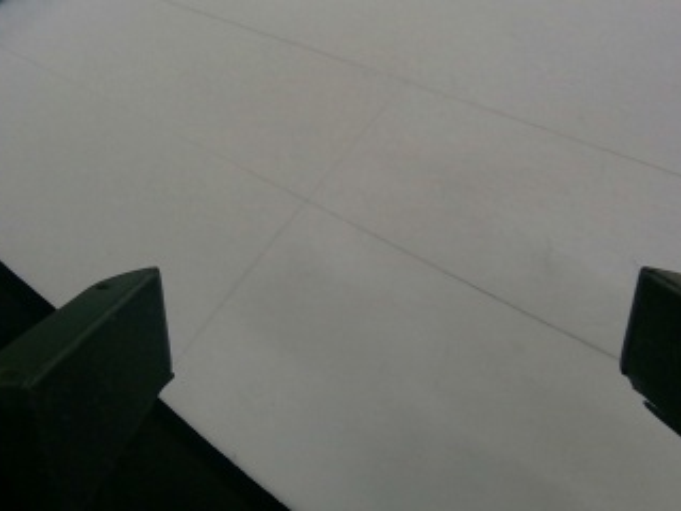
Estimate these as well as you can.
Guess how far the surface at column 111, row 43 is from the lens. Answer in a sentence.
The surface at column 111, row 43 appears at a camera distance of 32 cm.
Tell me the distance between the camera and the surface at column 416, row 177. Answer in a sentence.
The camera depth at the surface at column 416, row 177 is 22 cm.
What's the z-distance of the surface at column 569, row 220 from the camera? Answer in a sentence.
The camera sees the surface at column 569, row 220 at a depth of 20 cm.
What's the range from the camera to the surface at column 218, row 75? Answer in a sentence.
The camera sees the surface at column 218, row 75 at a depth of 29 cm.
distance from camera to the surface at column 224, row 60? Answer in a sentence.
Along the camera's viewing axis, the surface at column 224, row 60 is 29 cm out.
